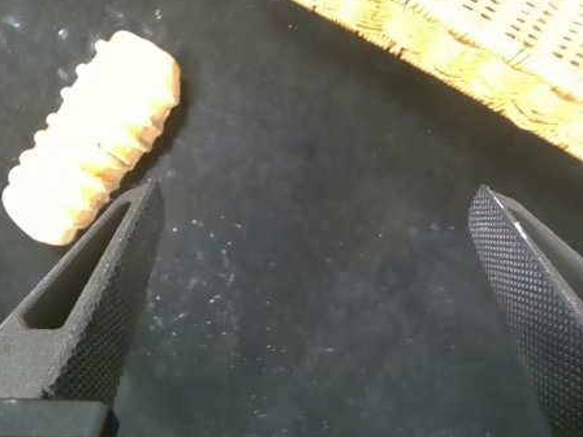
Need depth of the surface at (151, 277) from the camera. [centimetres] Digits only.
28

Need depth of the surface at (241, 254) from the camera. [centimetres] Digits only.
27

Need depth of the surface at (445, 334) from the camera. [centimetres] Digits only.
25

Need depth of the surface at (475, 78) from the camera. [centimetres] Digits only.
23

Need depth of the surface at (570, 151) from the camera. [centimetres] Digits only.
24

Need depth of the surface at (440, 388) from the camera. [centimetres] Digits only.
25

